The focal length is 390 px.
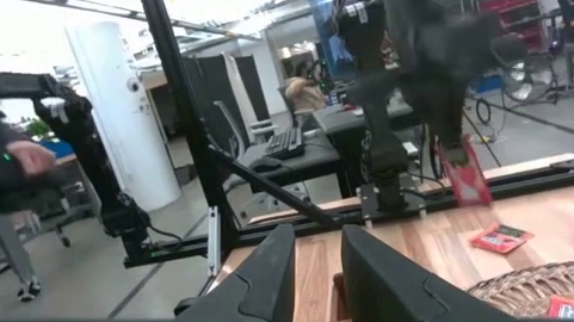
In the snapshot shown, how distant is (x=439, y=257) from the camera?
610 millimetres

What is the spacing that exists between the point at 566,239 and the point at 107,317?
252.5 centimetres

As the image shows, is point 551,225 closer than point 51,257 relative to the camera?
Yes

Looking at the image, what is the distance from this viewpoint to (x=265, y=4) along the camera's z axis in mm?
4803

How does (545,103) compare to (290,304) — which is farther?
(545,103)

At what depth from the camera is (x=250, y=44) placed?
4.938 metres

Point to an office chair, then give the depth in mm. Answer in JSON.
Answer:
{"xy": [240, 132], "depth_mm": 3608}

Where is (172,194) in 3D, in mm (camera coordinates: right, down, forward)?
(-1263, 375, 4228)

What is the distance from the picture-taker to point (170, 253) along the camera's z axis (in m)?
0.893

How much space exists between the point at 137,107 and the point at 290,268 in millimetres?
4213

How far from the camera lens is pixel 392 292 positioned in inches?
2.71

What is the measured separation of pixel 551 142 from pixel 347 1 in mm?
3397

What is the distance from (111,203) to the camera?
83.8cm

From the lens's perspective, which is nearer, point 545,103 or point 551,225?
point 551,225

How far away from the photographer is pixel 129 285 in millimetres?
2751

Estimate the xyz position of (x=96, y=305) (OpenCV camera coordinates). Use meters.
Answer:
(-1.305, 0.989, 2.579)

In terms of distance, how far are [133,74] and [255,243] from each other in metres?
3.575

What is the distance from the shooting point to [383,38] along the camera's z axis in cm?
66.7
